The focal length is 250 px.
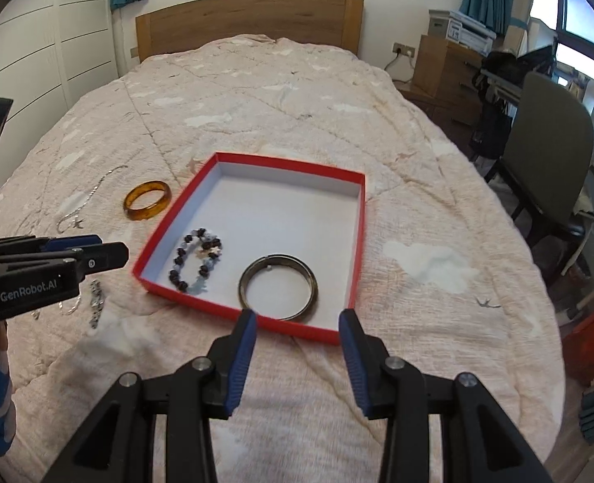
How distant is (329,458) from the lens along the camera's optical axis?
0.452ft

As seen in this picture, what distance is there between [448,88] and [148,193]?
1693 millimetres

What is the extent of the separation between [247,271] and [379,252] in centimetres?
13.9

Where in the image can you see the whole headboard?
[248, 21]

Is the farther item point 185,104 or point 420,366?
point 185,104

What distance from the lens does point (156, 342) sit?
18.4 cm

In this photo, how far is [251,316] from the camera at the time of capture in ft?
0.342

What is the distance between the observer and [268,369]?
18.9cm

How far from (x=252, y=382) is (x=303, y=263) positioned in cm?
12.4

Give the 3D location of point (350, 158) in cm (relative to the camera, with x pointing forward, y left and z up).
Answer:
(39.5, -8.8, 13.7)

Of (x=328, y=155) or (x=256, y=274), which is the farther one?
(x=328, y=155)

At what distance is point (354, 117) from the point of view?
0.534 meters

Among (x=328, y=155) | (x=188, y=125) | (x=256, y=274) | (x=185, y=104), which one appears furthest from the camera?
(x=185, y=104)

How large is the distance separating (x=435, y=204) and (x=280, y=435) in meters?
0.342

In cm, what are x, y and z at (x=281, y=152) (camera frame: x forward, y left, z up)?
(38.5, 2.5, 14.2)

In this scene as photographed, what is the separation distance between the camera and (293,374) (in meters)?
0.188

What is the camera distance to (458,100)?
1204 millimetres

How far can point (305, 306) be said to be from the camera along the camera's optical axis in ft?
0.740
